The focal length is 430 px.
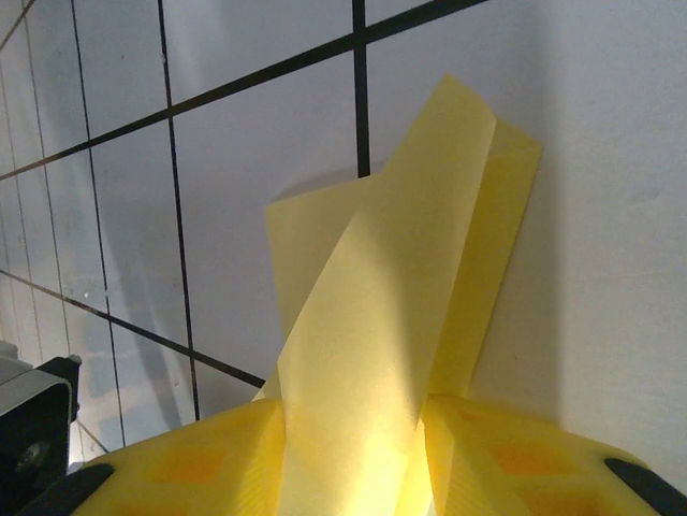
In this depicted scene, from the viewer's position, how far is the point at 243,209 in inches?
5.59

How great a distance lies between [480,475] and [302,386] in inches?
2.51

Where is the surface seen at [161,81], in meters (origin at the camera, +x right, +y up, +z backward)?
(-0.073, 0.073, -0.170)

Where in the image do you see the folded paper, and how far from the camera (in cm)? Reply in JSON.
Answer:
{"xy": [397, 270], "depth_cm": 9.4}

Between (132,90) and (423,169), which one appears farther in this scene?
(132,90)

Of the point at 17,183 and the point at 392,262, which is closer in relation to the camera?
the point at 392,262

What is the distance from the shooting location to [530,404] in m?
0.084

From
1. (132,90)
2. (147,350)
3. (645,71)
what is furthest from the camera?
(147,350)

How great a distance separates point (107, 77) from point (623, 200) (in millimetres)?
226

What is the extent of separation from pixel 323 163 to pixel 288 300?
0.044 meters

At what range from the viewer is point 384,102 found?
0.323ft

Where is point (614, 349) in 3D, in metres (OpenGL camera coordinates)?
(0.047, -0.015, -0.072)

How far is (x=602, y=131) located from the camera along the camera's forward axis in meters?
0.070

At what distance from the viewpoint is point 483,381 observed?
0.090 meters

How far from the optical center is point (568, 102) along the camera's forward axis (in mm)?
73

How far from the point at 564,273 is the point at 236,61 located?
0.377ft

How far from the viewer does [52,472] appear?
13.0 centimetres

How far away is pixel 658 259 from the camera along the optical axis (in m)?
0.067
